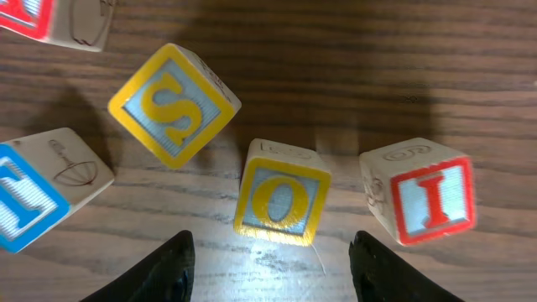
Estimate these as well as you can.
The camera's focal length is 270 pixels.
Prompt: Would pushing the yellow-topped cube at (x=174, y=105) to the left, as seen from the camera, move it toward the blue-lettered cube at (x=54, y=174)?
1) no 2) yes
Response: 2

Prompt: A horizontal scan of the image sees the blue-lettered cube at (x=54, y=174) before the yellow-topped cube at (x=174, y=105). At which edge, right or left, does the scan finish?
1) left 2) right
Response: 2

